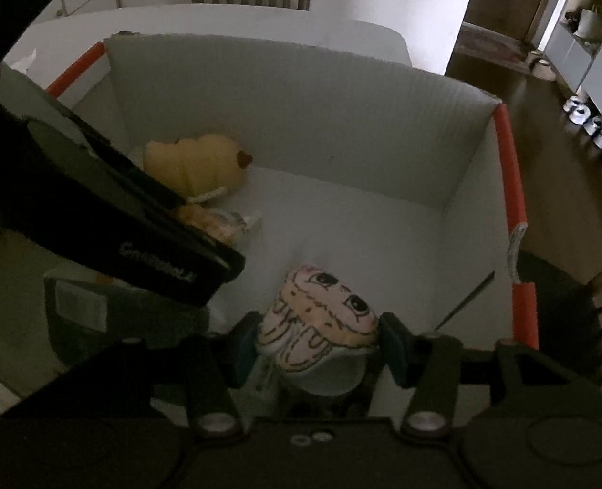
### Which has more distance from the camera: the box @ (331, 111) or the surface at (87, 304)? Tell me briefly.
The box @ (331, 111) is further.

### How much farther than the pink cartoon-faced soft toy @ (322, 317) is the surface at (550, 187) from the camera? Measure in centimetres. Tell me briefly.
About 124.3 cm further away.

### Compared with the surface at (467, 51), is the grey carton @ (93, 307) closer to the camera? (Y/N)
Y.

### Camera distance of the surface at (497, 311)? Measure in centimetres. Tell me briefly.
Looks like 12.9 cm.

